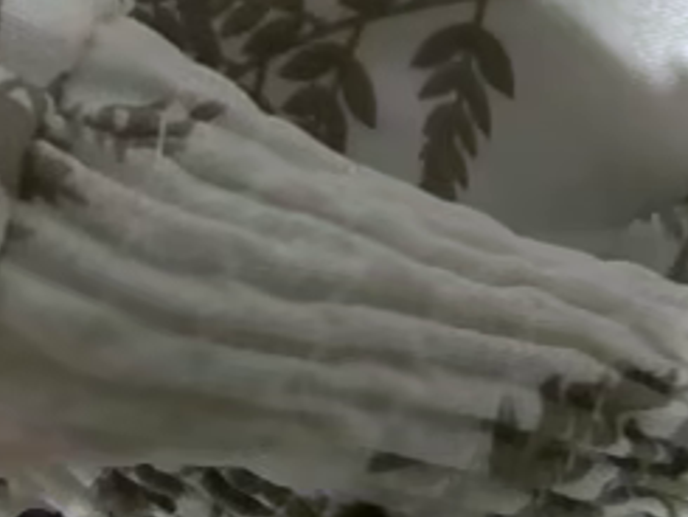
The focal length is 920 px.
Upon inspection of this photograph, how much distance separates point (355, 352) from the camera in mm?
110

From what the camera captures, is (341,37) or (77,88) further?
(341,37)

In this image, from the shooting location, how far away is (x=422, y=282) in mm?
112

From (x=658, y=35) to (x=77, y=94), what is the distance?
8.3cm

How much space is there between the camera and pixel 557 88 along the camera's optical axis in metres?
0.136

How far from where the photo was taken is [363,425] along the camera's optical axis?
111 mm

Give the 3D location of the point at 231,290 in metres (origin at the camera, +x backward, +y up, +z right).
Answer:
(-0.106, -0.004, -0.013)

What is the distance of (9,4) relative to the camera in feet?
0.320

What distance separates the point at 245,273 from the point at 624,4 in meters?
0.069

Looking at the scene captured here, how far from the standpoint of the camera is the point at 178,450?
0.350ft

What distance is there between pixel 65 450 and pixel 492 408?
0.051m

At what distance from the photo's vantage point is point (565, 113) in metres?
0.136

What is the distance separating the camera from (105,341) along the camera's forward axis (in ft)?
0.338

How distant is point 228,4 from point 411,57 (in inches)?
1.06

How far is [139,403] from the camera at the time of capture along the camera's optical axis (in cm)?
10.5

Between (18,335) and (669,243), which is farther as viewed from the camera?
(669,243)

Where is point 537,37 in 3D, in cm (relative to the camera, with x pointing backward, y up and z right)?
(-13.4, 3.1, 2.6)

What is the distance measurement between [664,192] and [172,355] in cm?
7.7

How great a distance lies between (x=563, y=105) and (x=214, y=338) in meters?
0.063

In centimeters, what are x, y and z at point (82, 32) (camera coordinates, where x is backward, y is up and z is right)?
(-10.2, 2.6, -3.0)

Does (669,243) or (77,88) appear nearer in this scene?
(77,88)
